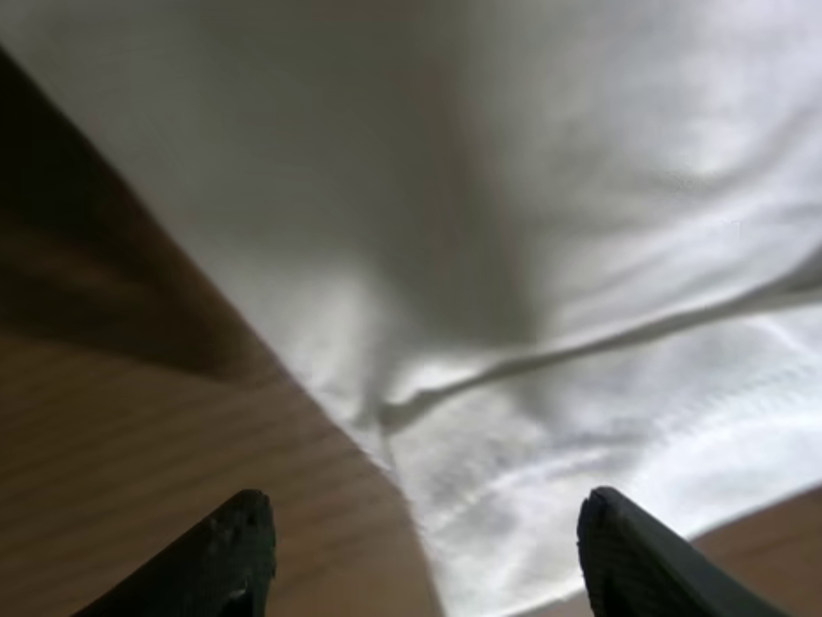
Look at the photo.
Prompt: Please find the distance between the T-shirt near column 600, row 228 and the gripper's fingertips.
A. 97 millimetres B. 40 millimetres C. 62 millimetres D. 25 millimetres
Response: C

